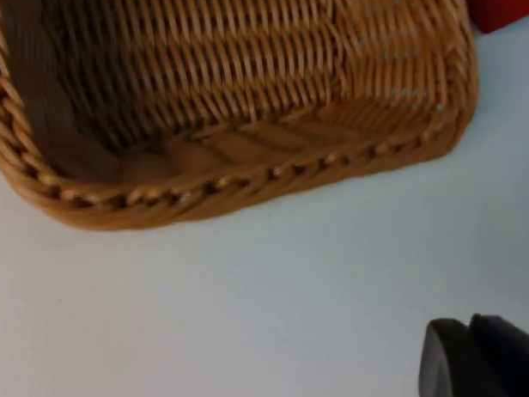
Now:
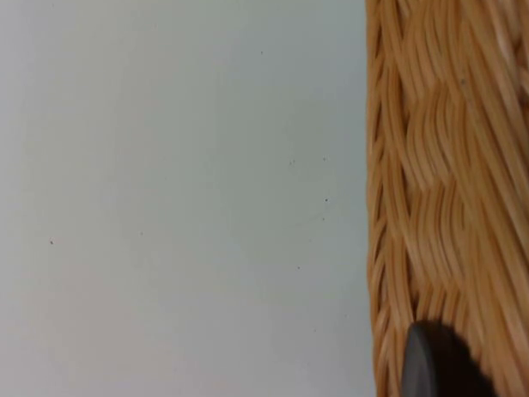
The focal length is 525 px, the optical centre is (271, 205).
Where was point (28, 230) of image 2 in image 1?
out of view
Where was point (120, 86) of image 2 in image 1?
out of view
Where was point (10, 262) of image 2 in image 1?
out of view
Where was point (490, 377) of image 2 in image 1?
on the gripper
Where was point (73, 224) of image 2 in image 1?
out of view
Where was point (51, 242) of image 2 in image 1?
out of view
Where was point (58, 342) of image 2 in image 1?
out of view
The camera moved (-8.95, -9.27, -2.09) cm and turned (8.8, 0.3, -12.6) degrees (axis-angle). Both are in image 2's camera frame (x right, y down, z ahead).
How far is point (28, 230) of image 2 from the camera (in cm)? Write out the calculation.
Match in image 1: out of view, so can't triangulate
Depth by eye: about 22.0 cm
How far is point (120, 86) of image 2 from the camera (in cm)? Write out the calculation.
Match in image 1: out of view, so can't triangulate
Depth by eye: about 24.2 cm
